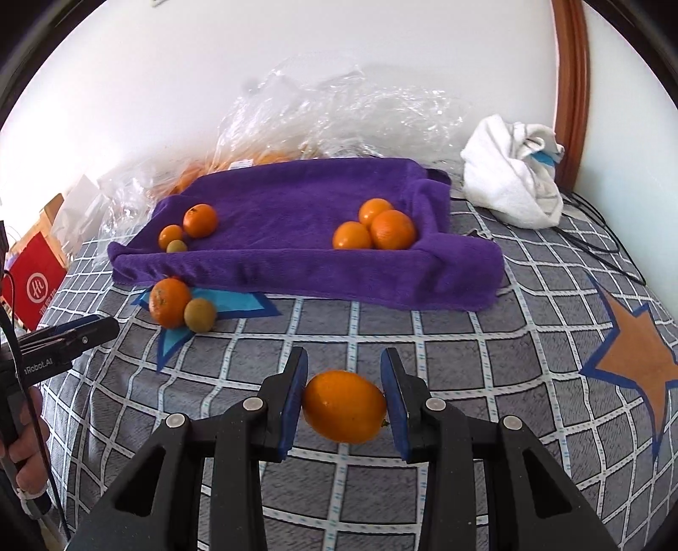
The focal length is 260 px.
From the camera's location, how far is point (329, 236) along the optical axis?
24.5 cm

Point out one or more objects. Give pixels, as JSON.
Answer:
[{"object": "orange blue-edged star", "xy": [635, 364]}]

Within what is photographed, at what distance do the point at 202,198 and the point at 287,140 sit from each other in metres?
0.18

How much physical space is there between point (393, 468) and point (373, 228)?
0.17m

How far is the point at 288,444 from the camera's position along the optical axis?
0.224 ft

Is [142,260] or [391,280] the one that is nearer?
[391,280]

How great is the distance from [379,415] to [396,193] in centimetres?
26.9

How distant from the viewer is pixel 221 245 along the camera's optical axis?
25.7 cm

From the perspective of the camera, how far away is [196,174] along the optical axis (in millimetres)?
413

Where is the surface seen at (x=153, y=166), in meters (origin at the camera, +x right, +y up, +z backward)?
(-0.362, 0.232, -0.359)

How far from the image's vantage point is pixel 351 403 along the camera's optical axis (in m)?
0.09

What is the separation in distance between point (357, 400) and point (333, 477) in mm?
56

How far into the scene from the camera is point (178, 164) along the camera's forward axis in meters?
0.38

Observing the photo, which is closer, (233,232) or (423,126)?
(233,232)

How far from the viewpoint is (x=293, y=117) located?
1.233 feet

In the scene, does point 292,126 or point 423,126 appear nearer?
point 423,126

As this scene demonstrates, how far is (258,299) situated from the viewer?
0.20 meters

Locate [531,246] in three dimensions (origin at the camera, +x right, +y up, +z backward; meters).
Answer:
(0.196, 0.044, -0.219)
